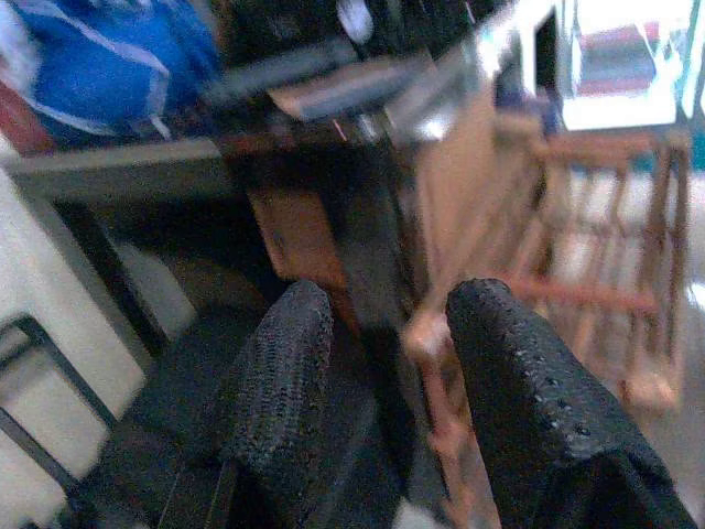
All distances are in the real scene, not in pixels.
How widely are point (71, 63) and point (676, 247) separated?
0.788 m

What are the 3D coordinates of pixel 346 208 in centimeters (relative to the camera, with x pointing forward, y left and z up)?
(45.7, 1.0, 5.6)

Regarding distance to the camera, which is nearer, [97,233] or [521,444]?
[521,444]

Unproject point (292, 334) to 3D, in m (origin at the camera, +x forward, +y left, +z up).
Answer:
(0.075, 0.011, -0.012)

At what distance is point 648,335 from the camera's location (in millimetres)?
423

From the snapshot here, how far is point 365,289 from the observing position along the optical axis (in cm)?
52.4

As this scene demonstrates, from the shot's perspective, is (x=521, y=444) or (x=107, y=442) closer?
(x=521, y=444)

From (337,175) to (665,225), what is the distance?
0.420 meters

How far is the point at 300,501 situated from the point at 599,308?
45.9cm

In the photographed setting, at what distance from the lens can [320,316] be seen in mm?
90

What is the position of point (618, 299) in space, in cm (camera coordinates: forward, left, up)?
(43.7, -25.8, -3.5)

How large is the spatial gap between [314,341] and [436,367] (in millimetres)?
437

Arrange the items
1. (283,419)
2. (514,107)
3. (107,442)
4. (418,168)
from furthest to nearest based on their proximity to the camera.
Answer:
(514,107), (107,442), (418,168), (283,419)

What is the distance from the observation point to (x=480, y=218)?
0.659m

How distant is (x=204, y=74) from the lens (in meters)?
0.685

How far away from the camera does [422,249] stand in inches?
21.98

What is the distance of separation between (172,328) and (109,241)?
0.252 metres

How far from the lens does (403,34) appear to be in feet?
2.411

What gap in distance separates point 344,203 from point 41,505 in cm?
85.9

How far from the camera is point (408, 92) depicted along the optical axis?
479 millimetres

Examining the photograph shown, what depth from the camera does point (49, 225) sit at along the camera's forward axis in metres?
0.803

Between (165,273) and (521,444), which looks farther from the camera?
(165,273)

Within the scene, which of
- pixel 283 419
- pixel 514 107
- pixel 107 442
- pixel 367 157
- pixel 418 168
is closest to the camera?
pixel 283 419
